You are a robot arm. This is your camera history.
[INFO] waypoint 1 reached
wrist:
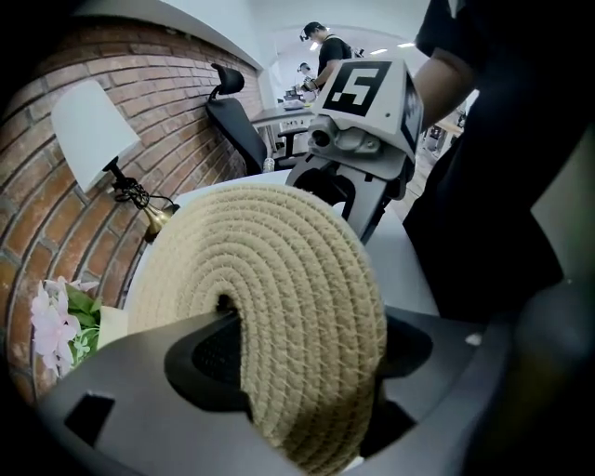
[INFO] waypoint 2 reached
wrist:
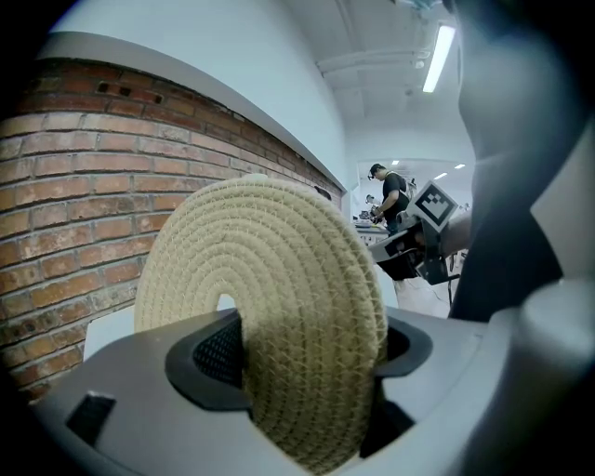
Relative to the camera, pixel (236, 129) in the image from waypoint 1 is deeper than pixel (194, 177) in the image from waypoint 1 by 10.4 cm.
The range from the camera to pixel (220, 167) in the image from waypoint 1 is 69.8 cm.
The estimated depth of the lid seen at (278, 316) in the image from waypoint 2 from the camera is 8.3 cm.
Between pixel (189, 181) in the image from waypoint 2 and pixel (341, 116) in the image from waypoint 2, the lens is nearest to pixel (189, 181) in the image from waypoint 2.
